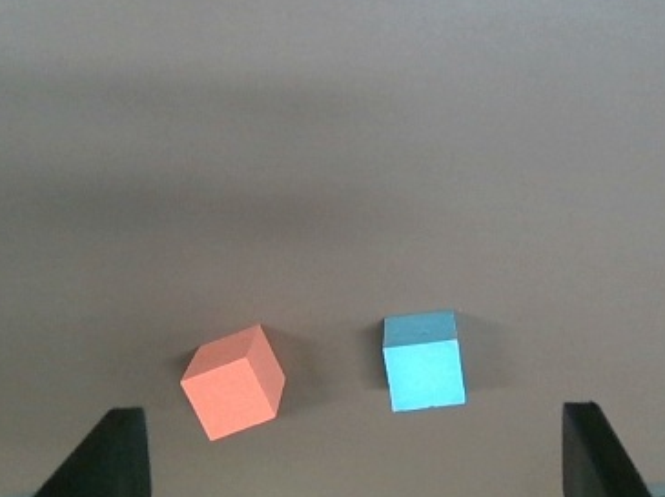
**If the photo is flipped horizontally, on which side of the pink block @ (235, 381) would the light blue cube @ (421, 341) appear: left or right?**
Left

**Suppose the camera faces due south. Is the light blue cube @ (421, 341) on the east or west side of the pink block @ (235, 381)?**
West

